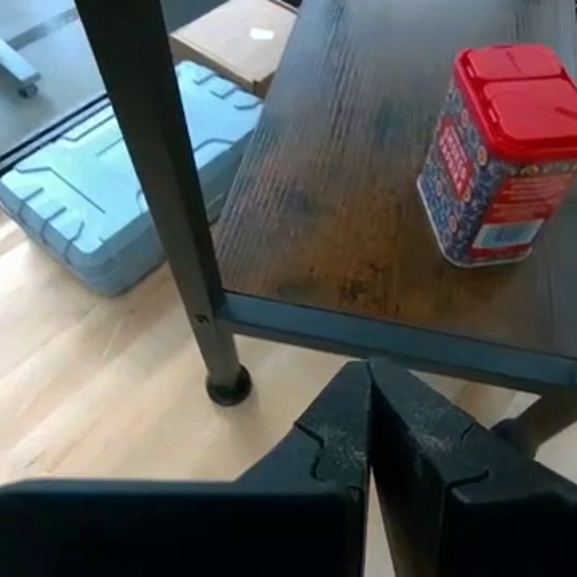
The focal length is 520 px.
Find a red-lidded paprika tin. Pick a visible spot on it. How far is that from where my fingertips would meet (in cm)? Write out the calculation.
Where the fingertips would meet: at (360, 383), depth ≈ 11.0 cm
Red-lidded paprika tin: at (518, 133), depth ≈ 20.1 cm
Ahead = object depth - fingertip depth = 20.1 - 11.0 = 9.1 cm
Right of the fingertips ≈ 7.0 cm
Down from the fingertips ≈ -8.1 cm
Total distance = sqrt(ahead^2 + right^2 + down^2) = sqrt(9.1^2 + 7.0^2 + (-8.1)^2) = 14.1 cm
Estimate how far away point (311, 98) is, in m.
0.324
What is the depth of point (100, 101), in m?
0.454
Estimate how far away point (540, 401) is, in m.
0.266
